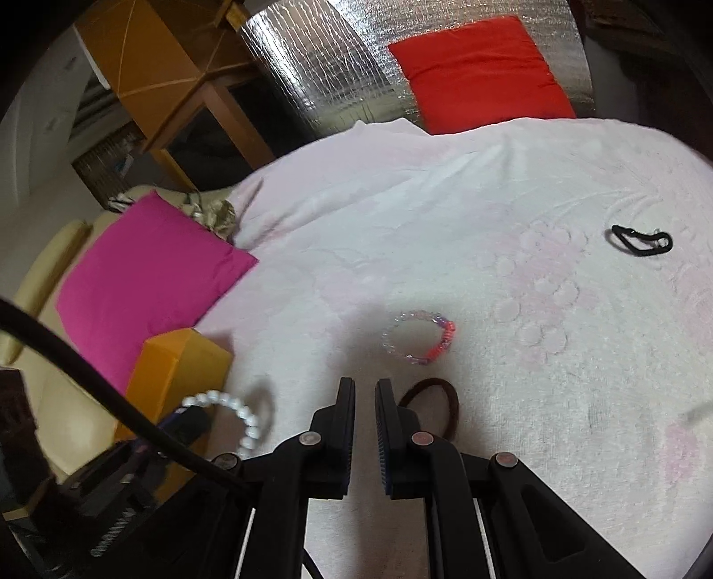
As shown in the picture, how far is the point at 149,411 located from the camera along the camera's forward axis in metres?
0.316

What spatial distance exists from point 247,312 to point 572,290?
0.361m

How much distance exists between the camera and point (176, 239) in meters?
0.414

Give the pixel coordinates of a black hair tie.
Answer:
(642, 241)

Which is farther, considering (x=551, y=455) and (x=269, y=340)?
(x=269, y=340)

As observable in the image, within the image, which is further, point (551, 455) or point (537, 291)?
point (537, 291)

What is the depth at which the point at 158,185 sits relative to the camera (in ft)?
2.571

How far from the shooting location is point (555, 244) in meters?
0.185

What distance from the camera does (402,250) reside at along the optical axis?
0.889ft

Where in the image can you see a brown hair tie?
[439, 403]

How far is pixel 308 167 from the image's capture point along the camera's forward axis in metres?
0.473

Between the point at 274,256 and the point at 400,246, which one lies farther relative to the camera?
the point at 274,256

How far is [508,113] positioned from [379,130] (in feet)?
1.014

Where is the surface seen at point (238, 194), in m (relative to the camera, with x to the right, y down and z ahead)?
(-0.270, -0.263, 0.521)

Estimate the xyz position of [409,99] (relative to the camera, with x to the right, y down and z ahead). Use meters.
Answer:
(0.152, -0.671, 0.654)

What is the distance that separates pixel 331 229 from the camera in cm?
38.6

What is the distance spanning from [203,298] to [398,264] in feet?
1.111

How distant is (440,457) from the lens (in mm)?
70

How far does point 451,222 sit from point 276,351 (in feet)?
0.730
